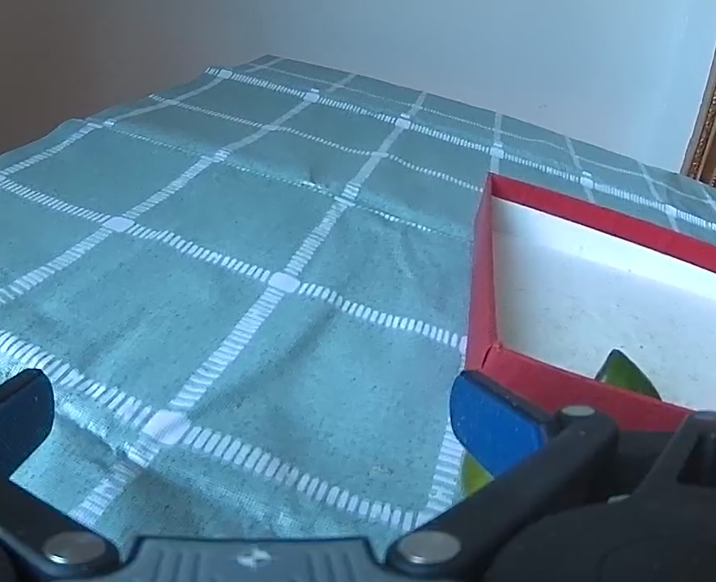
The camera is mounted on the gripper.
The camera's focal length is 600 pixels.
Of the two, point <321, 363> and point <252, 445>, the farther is point <321, 363>.
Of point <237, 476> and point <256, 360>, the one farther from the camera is point <256, 360>.
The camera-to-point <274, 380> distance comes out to 21.6 cm.
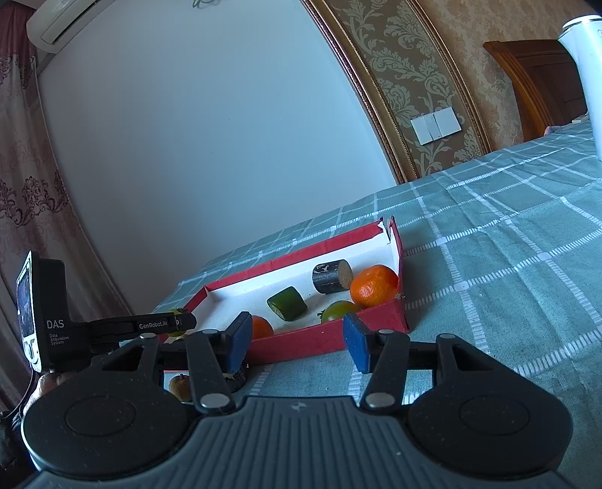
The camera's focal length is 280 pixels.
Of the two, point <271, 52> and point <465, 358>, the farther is point <271, 52>.
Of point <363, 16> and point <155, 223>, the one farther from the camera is point <155, 223>.
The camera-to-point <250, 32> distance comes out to 77.0 cm.
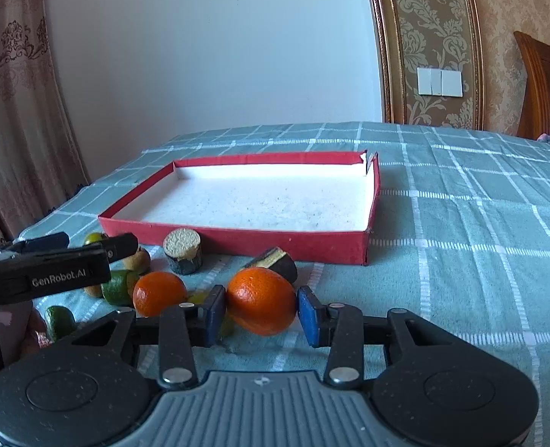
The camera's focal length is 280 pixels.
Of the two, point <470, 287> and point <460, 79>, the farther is point <460, 79>.
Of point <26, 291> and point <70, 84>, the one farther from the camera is point <70, 84>.
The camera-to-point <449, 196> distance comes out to 30.7 cm.
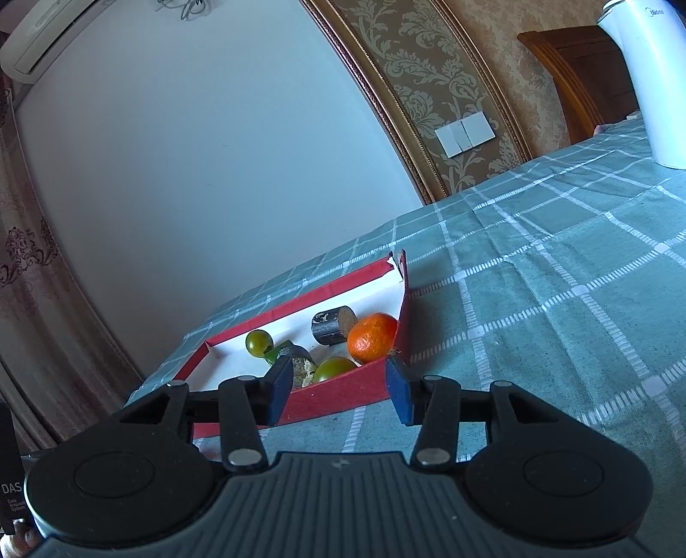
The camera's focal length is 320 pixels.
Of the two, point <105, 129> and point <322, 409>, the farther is point <105, 129>.
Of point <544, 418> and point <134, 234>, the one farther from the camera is point <134, 234>.
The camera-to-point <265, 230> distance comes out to 95.5 cm.
